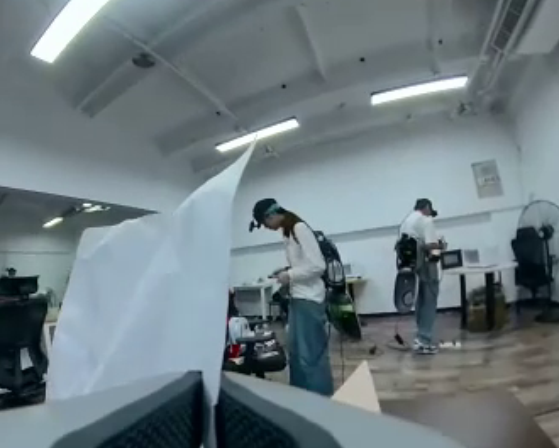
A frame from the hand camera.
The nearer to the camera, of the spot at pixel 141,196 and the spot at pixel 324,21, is the spot at pixel 324,21.
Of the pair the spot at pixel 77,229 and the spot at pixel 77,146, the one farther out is the spot at pixel 77,229.
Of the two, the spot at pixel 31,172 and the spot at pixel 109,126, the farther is the spot at pixel 109,126.
